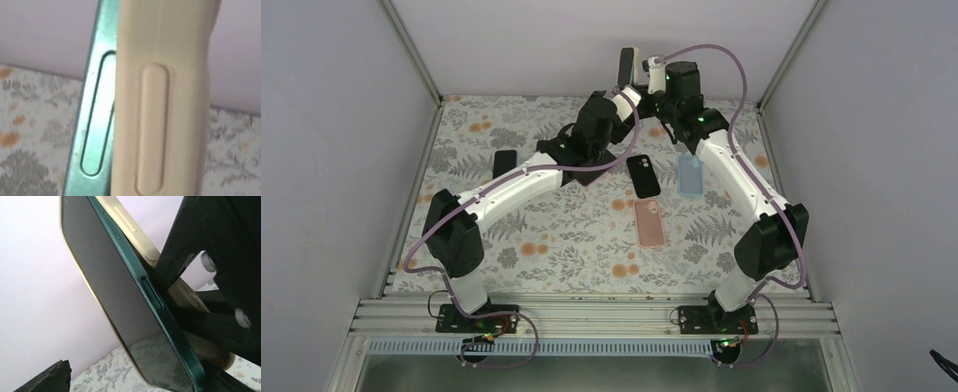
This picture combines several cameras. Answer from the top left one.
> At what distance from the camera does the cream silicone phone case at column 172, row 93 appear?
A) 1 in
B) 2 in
B
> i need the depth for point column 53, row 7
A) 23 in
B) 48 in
A
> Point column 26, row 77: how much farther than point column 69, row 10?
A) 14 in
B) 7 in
B
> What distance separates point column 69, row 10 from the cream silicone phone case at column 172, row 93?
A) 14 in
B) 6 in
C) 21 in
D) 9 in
C
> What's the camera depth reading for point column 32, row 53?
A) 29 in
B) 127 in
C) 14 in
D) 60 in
A
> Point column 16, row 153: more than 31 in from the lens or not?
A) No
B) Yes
A
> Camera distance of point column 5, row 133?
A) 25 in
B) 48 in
A
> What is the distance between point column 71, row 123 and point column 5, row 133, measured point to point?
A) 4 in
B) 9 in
A
